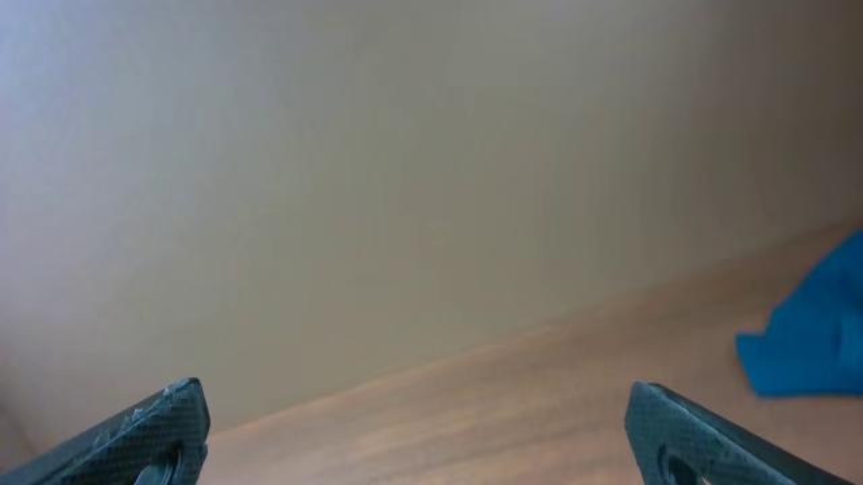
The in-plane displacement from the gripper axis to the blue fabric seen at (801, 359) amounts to 31.7 centimetres right and 17.3 centimetres down.
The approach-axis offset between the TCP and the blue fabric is 22.5 centimetres.
